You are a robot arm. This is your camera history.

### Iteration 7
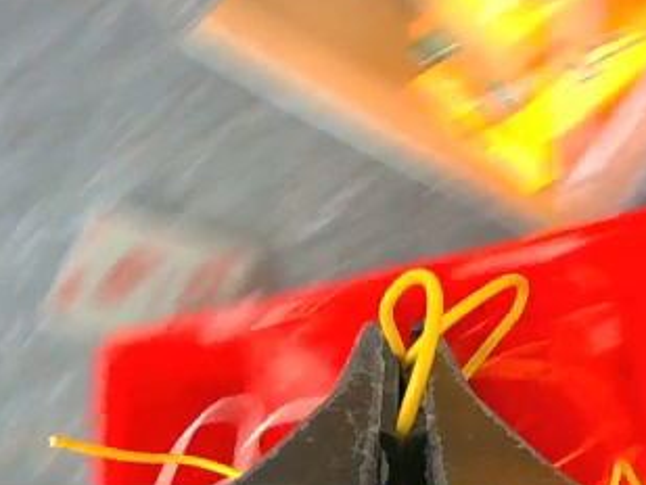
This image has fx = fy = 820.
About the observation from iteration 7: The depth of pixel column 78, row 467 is 44.7 cm.

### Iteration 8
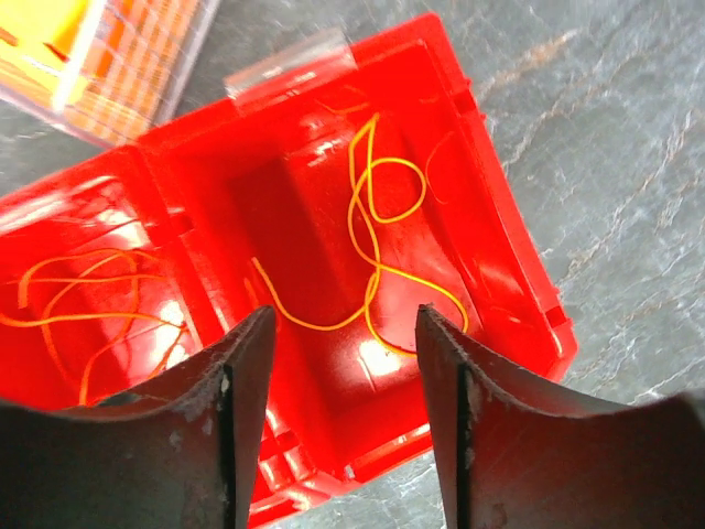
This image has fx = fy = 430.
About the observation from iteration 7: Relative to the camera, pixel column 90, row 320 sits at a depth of 44.9 cm.
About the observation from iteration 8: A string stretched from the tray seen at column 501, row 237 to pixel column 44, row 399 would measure 22.5 cm.
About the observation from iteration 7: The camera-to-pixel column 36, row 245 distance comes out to 51.8 cm.
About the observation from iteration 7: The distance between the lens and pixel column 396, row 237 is 43.6 cm.
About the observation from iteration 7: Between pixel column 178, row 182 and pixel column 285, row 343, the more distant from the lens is pixel column 178, row 182.
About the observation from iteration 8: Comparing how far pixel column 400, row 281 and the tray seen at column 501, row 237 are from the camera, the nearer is the tray seen at column 501, row 237.
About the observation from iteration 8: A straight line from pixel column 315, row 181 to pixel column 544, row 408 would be 18.2 cm long.
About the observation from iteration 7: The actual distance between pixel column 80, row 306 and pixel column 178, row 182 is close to 9.5 cm.
